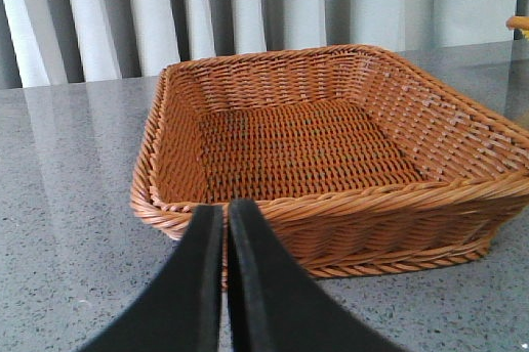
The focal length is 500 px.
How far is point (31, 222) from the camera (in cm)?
38.5
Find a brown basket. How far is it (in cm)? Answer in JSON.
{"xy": [378, 172], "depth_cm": 39.4}
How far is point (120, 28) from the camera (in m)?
0.766
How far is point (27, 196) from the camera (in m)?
0.425
